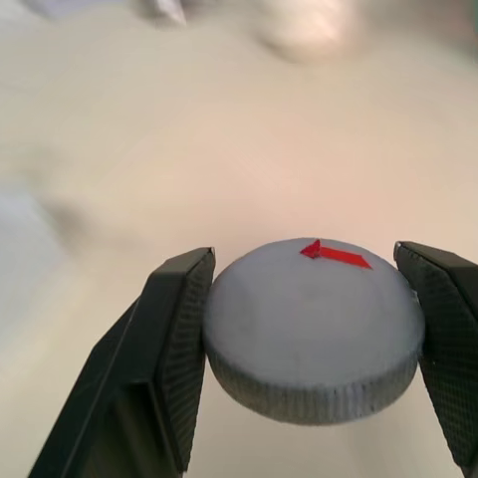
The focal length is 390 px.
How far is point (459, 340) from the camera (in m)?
0.07
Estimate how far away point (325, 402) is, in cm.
6.5
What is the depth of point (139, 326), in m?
0.07
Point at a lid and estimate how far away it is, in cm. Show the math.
Position in the image: (311, 329)
Edge pixels: (203, 331), (424, 331)
Size in the image = 424 - 203 = 221 px
Physical size ≈ 4.4 cm
Depth = focal length × physical size / size in the image = 390 × 4.4 / 221 = 7.8 cm
